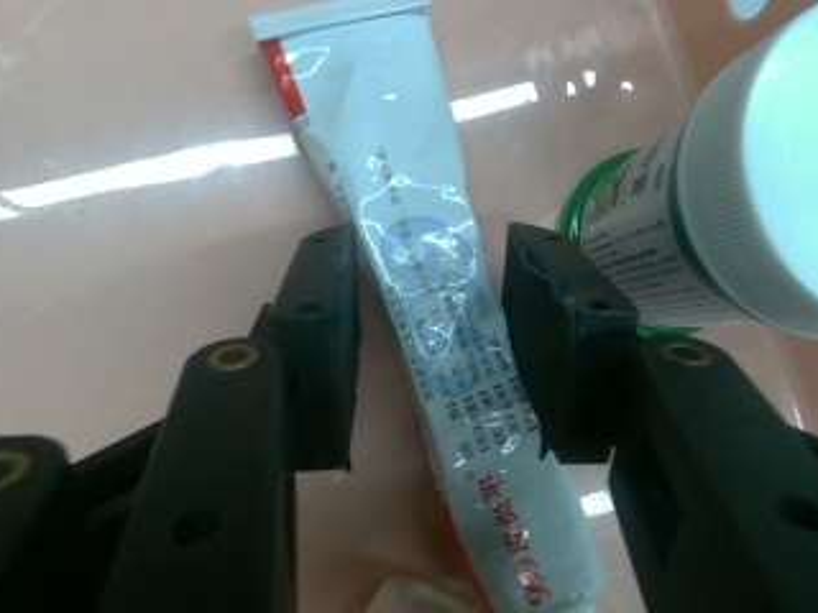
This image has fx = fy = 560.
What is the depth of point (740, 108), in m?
0.06
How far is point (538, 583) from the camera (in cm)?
8.6
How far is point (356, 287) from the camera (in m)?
0.09
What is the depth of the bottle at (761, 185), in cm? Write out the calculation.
Physical size ≈ 3.3 cm
Edge pixels: (761, 44), (761, 320)
Apparent size = 320 − 44 = 276 px
Distance = focal length × physical size ÷ apparent size = 560 × 3.3 ÷ 276 = 6.7 cm
